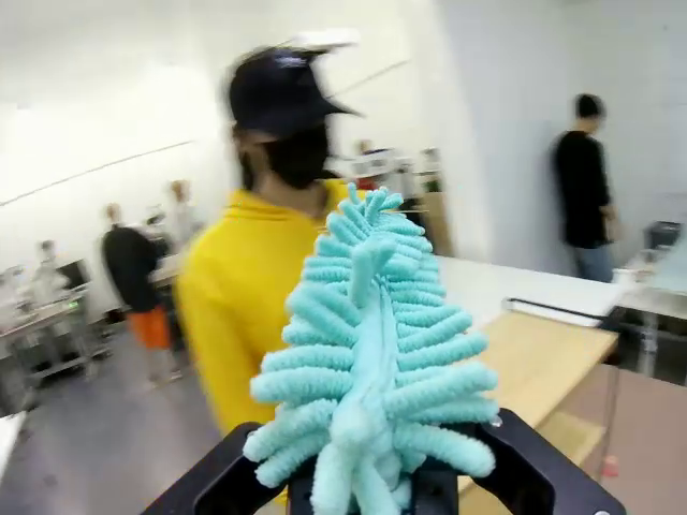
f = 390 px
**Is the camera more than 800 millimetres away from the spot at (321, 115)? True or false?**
false

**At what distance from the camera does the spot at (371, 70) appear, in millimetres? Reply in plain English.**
Looking through the camera, the spot at (371, 70) is about 3951 millimetres away.

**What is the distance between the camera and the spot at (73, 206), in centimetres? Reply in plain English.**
The estimated depth of the spot at (73, 206) from the camera is 504.4 centimetres.

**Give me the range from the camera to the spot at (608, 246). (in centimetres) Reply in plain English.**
Measured from the camera, the spot at (608, 246) is 205.4 centimetres away.

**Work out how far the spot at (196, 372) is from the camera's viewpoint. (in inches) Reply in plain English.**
The distance from the camera to the spot at (196, 372) is 137.0 inches.

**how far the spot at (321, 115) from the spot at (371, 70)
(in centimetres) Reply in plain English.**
The straight-line distance between the spot at (321, 115) and the spot at (371, 70) is 402.1 centimetres.

